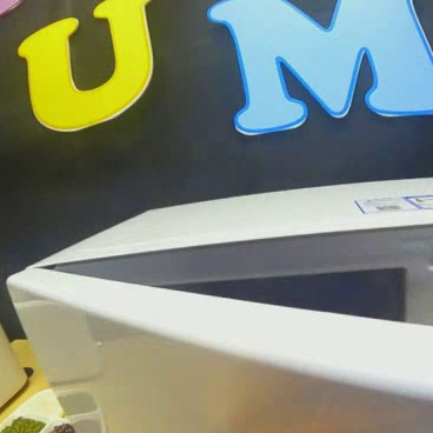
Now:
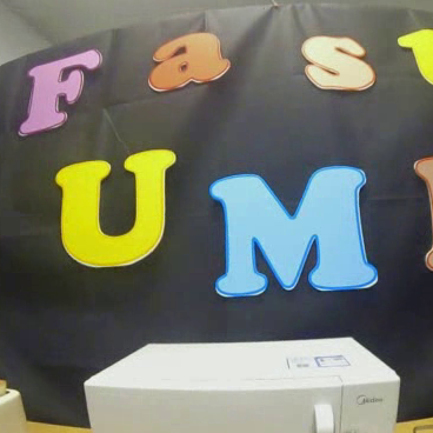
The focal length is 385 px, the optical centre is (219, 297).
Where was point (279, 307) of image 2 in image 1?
[330, 143]
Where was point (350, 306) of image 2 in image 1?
[429, 140]
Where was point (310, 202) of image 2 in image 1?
[348, 13]
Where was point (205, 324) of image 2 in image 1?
[228, 174]
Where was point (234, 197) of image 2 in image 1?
[242, 16]
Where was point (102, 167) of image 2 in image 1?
[69, 24]
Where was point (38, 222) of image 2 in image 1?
[5, 103]
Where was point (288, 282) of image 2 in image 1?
[337, 108]
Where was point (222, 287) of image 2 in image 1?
[245, 123]
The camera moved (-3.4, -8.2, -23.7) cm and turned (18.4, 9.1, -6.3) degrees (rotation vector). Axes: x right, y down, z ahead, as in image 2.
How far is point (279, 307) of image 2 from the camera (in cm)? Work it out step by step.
Same point in image 1: (330, 143)
Lens distortion: too large to triangulate
Depth ≈ 82.1 cm
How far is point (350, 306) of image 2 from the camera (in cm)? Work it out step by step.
Same point in image 1: (429, 140)
Lens distortion: too large to triangulate
Depth ≈ 79.0 cm
